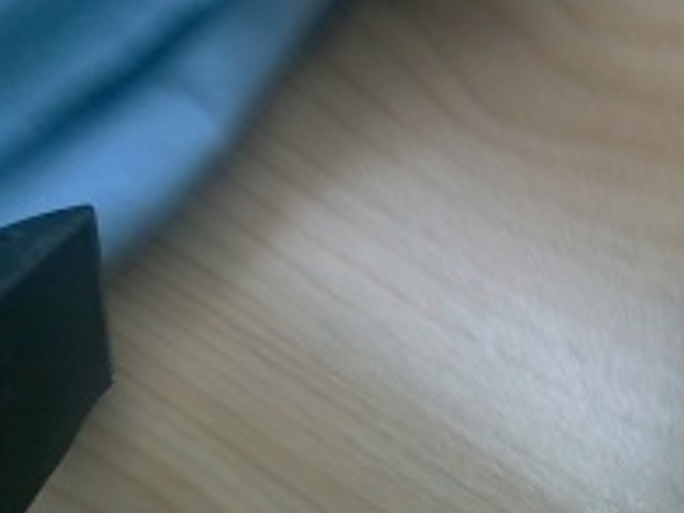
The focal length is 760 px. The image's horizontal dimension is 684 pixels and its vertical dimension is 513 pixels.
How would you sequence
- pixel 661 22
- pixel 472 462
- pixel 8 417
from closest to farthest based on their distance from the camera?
pixel 8 417, pixel 472 462, pixel 661 22

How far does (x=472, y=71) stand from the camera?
0.417 feet

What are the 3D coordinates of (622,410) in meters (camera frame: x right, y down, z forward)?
(0.039, 0.021, 0.105)

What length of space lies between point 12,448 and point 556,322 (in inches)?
2.85

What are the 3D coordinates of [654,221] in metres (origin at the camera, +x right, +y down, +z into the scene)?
(0.048, -0.005, 0.114)

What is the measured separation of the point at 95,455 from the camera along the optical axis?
0.112 m

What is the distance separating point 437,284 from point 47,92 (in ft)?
0.218

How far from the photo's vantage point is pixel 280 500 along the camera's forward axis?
0.107 m

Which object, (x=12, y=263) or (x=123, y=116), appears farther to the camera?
(x=123, y=116)

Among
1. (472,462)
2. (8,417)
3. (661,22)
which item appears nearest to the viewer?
(8,417)

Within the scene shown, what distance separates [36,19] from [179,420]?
0.214 feet

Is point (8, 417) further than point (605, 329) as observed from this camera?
No

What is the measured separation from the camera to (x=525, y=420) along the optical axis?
0.349ft

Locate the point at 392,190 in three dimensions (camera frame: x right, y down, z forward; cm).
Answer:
(0.8, -1.1, 12.1)

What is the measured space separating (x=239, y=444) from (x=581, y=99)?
77 mm

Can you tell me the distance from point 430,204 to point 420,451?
3.8 cm

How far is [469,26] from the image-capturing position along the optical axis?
131 millimetres

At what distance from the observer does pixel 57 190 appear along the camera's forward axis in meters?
0.111

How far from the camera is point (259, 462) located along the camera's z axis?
0.357 feet

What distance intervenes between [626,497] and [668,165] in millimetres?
51

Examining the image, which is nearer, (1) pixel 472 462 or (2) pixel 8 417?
(2) pixel 8 417

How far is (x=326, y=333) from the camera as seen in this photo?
114 millimetres

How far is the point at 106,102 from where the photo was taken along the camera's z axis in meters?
0.118
